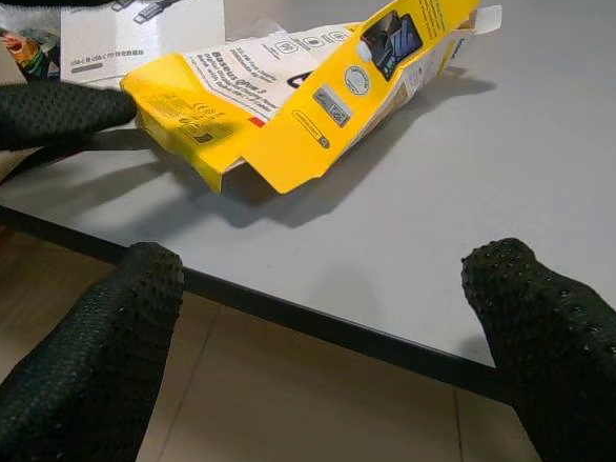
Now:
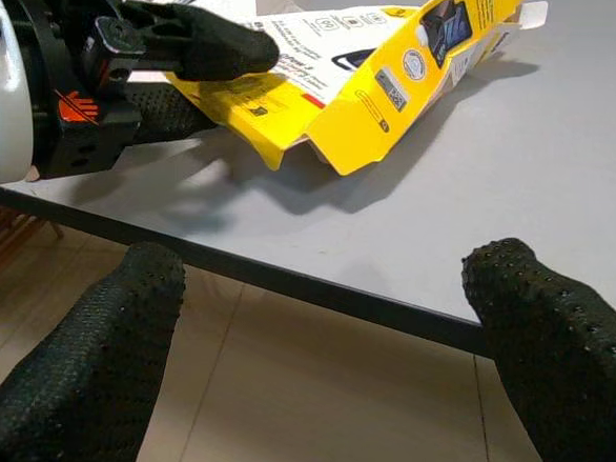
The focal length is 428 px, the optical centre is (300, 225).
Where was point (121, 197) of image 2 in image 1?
[76, 206]
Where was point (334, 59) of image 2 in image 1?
[290, 80]
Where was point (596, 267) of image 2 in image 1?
hidden
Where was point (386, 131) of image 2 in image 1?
[326, 147]
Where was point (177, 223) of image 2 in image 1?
[127, 233]
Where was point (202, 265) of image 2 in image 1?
hidden
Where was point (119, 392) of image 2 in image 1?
on the gripper
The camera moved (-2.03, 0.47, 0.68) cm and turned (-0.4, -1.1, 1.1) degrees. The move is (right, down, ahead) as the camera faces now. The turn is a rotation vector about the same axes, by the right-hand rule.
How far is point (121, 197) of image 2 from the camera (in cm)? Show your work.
Match in image 1: (76, 206)
Lens distortion: small
Corrected for the turn = (76, 206) rotated by (0.4, 1.1, -1.1) degrees = (86, 207)
Disparity in x = 86 - 121 = -35 px
Pixels from centre = 86 - 300 = -214 px
Depth = (focal length · move right - pixels from centre · move ahead) / disparity = (428 · (-2.03) - (-214) · 0.68) / (-35) = (-868.84 - (-145.52)) / (-35) = -723.32 / (-35) = 20.7 cm
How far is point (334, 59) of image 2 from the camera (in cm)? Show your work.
Match in image 1: (290, 80)
Lens distortion: small
Corrected for the turn = (290, 80) rotated by (0.4, 1.1, -1.1) degrees = (295, 77)
Disparity in x = 295 - 334 = -39 px
Pixels from centre = 295 - 300 = -5 px
Depth = (focal length · move right - pixels from centre · move ahead) / disparity = (428 · (-2.03) - (-5) · 0.68) / (-39) = (-868.84 - (-3.4)) / (-39) = -865.44 / (-39) = 22.2 cm
